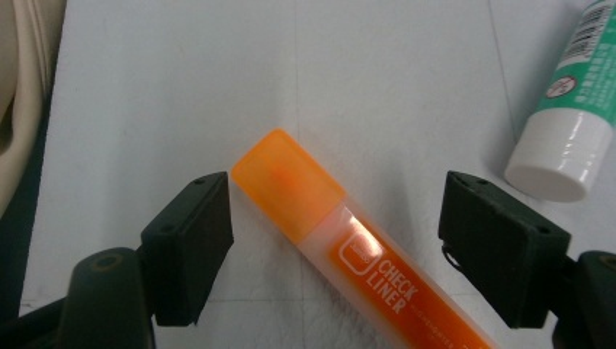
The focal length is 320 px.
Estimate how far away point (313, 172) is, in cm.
11.2
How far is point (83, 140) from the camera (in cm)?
13.4
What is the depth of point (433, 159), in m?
0.13
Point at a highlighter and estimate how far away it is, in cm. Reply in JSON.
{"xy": [300, 197], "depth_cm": 11.0}
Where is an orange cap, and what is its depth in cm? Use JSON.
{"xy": [279, 175], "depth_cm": 11.1}
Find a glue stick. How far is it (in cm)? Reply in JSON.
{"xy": [561, 149], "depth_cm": 10.8}
